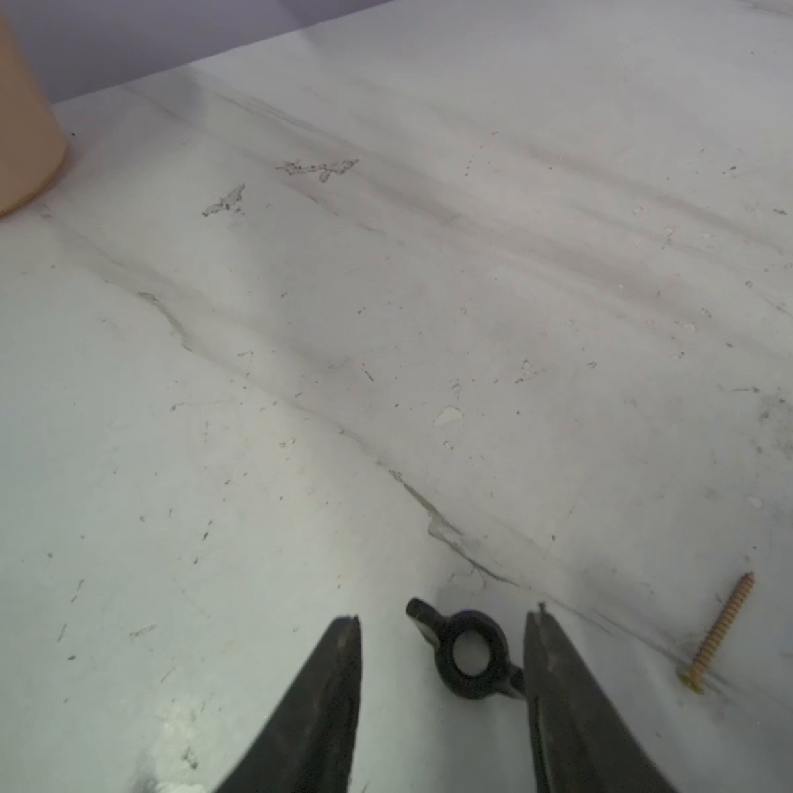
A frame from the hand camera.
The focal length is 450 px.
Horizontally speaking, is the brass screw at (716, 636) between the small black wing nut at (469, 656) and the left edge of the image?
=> no
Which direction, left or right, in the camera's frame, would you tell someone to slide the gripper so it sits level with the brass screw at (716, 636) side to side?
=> right
